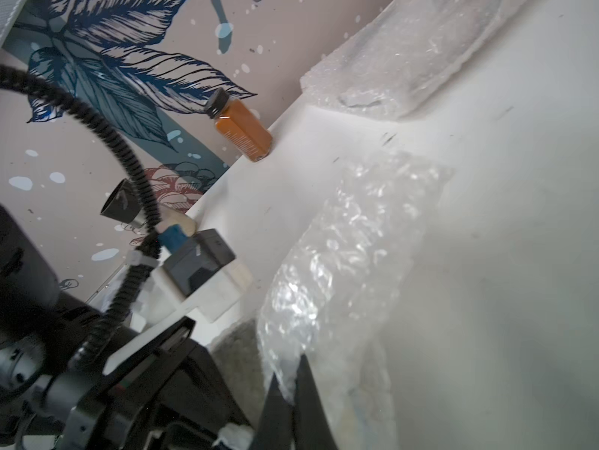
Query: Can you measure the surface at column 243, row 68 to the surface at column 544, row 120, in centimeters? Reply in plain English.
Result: About 43.2 centimeters apart.
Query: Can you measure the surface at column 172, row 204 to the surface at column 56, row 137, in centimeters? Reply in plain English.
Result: About 22.0 centimeters apart.
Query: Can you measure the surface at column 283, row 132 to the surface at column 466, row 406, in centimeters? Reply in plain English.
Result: About 38.0 centimeters apart.
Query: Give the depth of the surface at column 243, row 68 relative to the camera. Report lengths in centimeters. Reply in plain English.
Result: Its depth is about 45.0 centimeters.
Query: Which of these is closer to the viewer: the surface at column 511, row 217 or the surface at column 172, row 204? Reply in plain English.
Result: the surface at column 511, row 217
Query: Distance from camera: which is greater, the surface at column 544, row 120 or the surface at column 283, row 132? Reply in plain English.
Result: The surface at column 283, row 132 sits farther back.
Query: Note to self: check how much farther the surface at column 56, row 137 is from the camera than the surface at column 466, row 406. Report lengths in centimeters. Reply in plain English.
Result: 29.8 centimeters.
